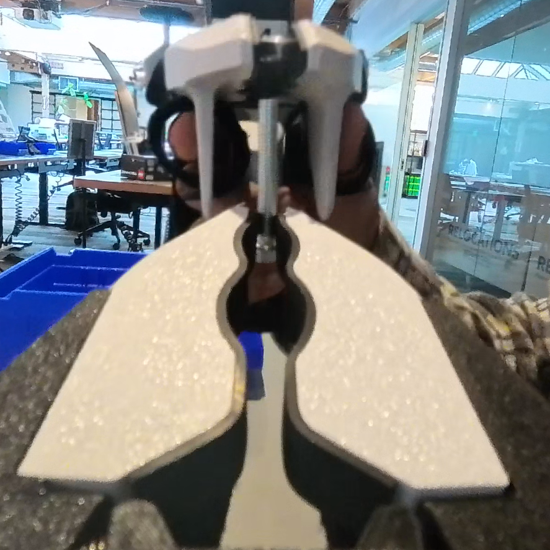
How much distance separates the camera from the point at <514, 205>?
357.1 centimetres

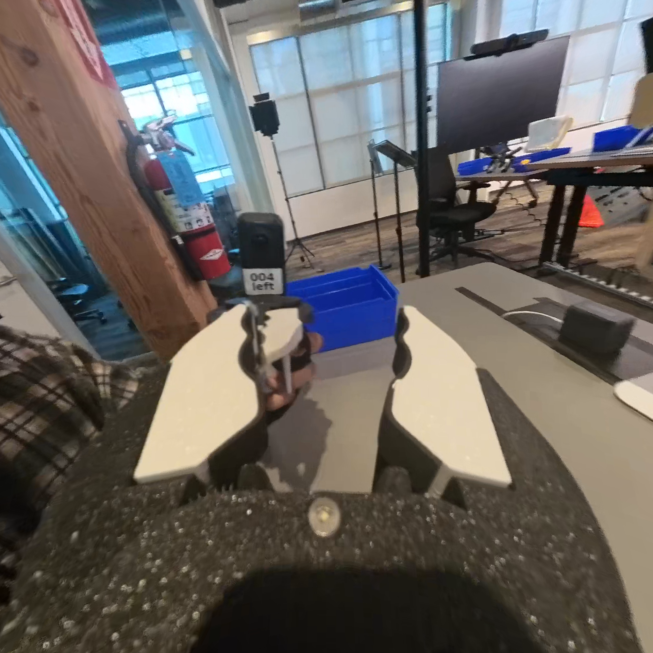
How much distance separates the camera from the point at <639, 299>?
160.2 centimetres

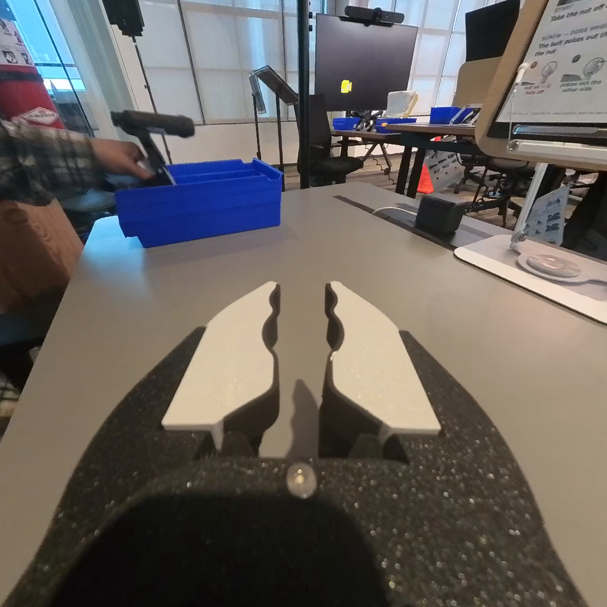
How much distance separates the camera from the point at <563, 284>?
34.8 centimetres

